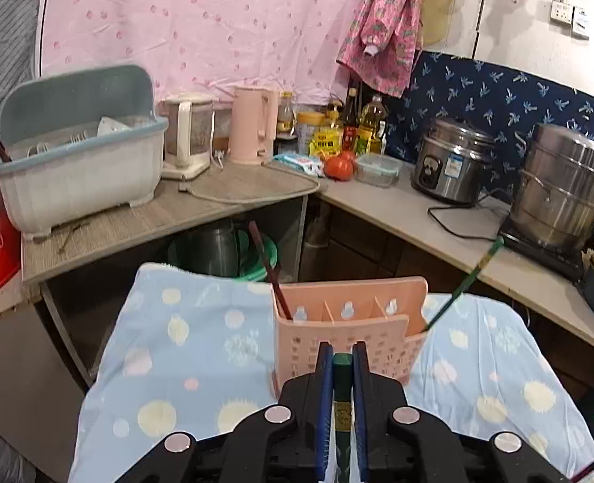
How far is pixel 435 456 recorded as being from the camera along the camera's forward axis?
5.4 centimetres

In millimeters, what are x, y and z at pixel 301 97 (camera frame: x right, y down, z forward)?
(4, -578, 1232)

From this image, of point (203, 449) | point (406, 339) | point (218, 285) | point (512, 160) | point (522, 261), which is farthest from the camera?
point (512, 160)

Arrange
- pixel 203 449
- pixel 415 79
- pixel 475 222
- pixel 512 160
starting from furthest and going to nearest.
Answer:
pixel 415 79, pixel 512 160, pixel 475 222, pixel 203 449

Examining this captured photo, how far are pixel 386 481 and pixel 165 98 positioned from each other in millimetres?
967

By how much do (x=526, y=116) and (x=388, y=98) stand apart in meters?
0.624

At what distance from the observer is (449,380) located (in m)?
0.409

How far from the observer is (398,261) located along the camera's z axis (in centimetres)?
93.7

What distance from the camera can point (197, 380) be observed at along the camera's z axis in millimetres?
391

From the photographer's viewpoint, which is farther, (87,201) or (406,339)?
(87,201)

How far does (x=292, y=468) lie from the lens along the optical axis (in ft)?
0.202

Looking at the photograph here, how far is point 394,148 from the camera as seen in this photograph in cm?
141.6

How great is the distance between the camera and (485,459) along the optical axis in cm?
5.4

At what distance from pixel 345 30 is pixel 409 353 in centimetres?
126.3

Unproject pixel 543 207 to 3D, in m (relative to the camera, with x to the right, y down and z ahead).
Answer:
(0.621, -0.101, 0.663)

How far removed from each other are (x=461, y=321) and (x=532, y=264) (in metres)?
0.391

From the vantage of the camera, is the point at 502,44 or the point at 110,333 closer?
the point at 110,333

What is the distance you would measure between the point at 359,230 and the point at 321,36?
0.808 m

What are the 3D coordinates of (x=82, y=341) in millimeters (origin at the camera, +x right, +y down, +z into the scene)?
(-605, 258, 740)

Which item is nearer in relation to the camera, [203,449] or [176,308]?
[203,449]

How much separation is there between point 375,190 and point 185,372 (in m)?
0.792

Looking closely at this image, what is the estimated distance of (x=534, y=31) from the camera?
0.827 metres

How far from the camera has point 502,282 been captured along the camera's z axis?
615 mm
